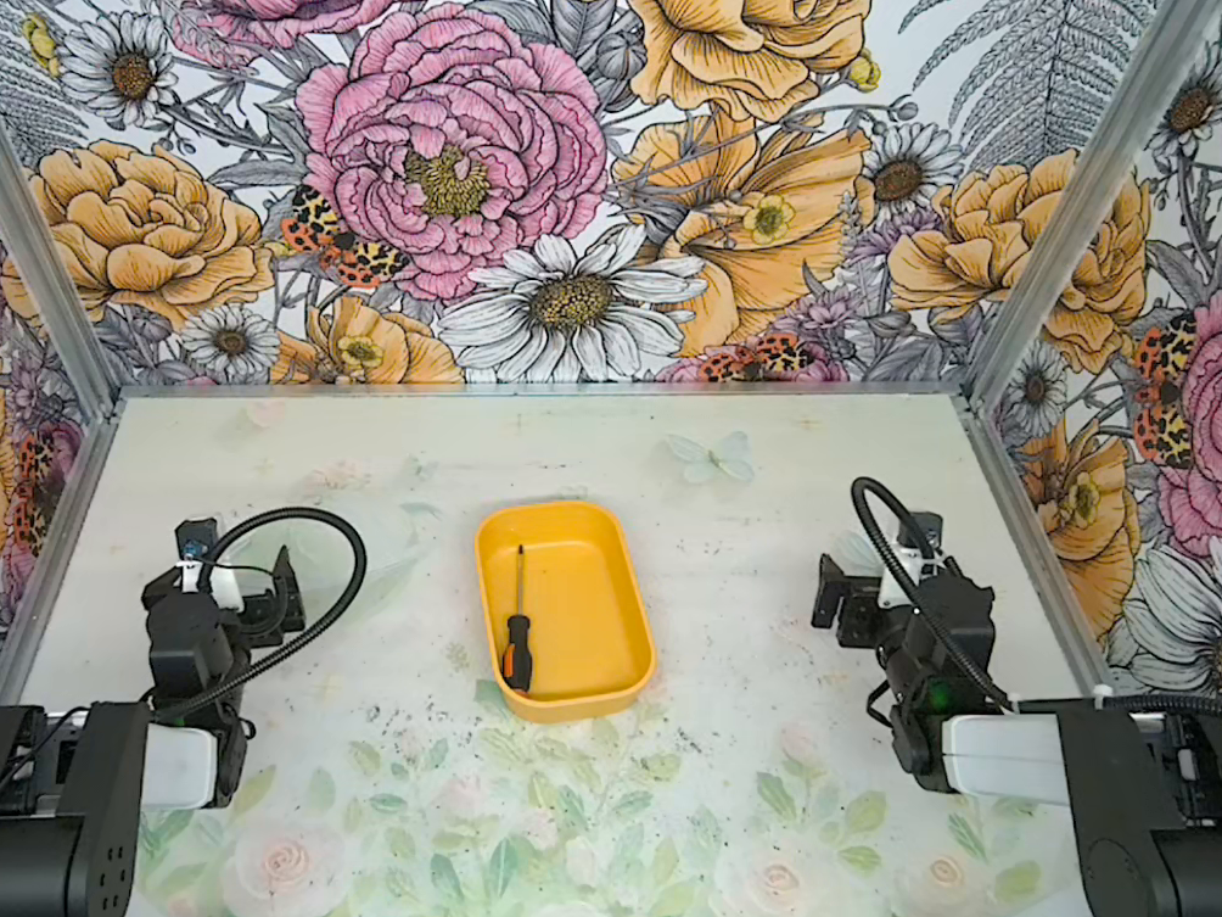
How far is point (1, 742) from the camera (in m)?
0.503
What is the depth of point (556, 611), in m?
1.013
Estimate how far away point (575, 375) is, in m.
1.274
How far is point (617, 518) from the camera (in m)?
1.042
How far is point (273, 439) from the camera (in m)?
1.180
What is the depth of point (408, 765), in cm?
91.1
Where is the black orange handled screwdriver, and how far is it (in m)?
(517, 671), 0.948 m
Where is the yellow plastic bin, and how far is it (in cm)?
(570, 569), 105.6 cm
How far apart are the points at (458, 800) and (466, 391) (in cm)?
58.6
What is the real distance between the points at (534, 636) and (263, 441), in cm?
44.8
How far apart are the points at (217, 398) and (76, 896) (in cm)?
87.9
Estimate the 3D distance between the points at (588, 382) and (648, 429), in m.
0.123
